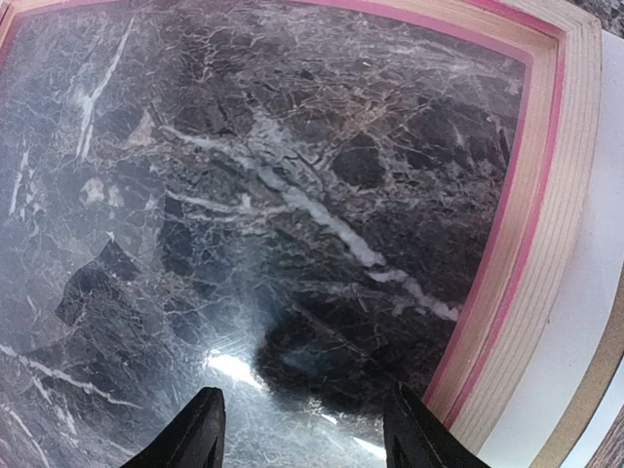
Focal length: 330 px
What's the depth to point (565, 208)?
Roughly 0.080 meters from the viewpoint.
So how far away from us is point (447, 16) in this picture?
The depth is 0.091 meters.
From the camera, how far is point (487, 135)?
About 0.092 meters from the camera.
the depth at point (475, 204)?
Close to 0.095 meters.
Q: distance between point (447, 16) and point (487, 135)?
Close to 0.045 meters.
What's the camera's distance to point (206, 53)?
That's 0.111 meters.
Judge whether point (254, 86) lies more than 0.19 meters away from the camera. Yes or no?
No.
